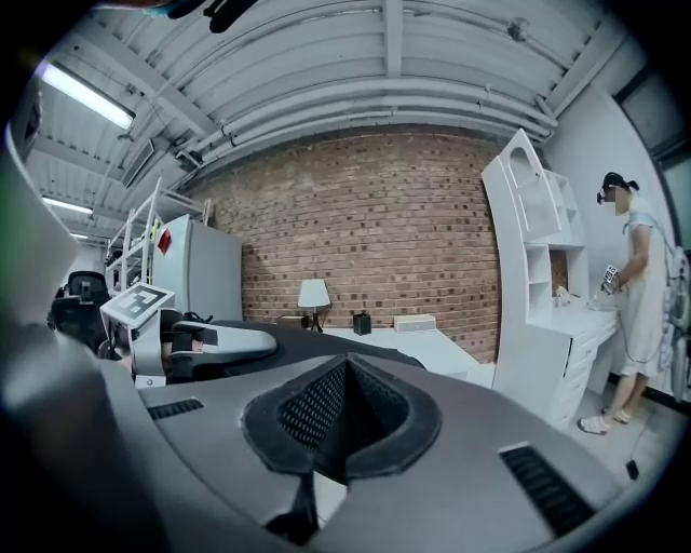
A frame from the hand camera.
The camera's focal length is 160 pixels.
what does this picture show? a wide fisheye shot of a workspace with white furniture against a wall, a person standing on the right and grey robot or gripper hardware up close.
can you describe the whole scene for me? it's a fisheye view of an indoor room with a brick wall at the back and exposed pipes and beams on a pale ceiling. there's a lamp on a white table, a fridge and shelving on the left, and a tall white desk unit on the right. a person in light clothes and a dark cap stands by the desk, and a grey piece of equipment fills the foreground.
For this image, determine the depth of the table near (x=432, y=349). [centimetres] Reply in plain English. The distance from the camera to the table near (x=432, y=349) is 68.1 cm.
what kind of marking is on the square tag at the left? it has a blocky black and white pattern, like a fiducial marker.
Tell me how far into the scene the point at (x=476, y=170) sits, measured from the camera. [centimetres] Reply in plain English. The point at (x=476, y=170) is at a depth of 105.6 cm.
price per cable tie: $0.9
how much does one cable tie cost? $0.9 each
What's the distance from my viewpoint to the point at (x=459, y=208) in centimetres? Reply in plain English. As far as I can tell, the point at (x=459, y=208) is 108.0 cm from the camera.
